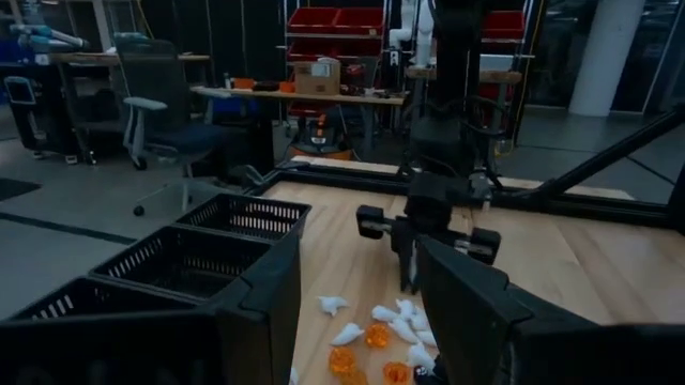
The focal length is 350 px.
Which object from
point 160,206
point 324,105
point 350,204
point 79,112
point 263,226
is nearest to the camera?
point 263,226

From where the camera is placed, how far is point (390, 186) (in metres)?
0.67

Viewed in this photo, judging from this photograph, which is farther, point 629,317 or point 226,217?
point 226,217

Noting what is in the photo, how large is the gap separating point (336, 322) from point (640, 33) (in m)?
5.78

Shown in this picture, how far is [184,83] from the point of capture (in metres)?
2.63

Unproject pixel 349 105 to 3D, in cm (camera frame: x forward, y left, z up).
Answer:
(292.6, -3.8, 76.2)

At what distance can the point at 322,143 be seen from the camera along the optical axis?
2.39m

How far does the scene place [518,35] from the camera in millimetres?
3021

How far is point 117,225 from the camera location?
7.384 ft

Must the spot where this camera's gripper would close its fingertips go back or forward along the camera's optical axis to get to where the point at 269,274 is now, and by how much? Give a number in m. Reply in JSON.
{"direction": "back", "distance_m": 0.034}

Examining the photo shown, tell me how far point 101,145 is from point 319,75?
8.211 feet

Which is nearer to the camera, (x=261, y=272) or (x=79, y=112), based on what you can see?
(x=261, y=272)

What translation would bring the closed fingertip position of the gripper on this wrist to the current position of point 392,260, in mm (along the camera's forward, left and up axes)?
(350, -52, -67)

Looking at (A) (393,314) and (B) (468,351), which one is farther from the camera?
(A) (393,314)

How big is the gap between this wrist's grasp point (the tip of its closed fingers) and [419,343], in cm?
25.7

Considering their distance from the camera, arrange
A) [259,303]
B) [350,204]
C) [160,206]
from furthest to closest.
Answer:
[160,206] > [350,204] > [259,303]

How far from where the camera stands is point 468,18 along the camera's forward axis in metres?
0.43

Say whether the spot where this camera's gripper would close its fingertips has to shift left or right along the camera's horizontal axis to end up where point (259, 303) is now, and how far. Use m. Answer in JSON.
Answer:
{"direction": "left", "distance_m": 0.026}

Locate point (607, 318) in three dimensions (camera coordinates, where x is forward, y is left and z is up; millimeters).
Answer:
(367, -281, -131)

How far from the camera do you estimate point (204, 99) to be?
9.370 ft

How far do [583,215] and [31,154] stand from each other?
15.329ft

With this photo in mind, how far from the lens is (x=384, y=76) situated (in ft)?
9.86

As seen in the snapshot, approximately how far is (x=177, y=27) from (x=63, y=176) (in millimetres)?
2397

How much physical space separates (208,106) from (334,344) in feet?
9.08

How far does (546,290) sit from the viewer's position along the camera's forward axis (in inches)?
16.11

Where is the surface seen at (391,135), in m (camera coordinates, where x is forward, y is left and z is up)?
(3.589, -0.478, 0.625)

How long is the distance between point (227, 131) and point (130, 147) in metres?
0.65
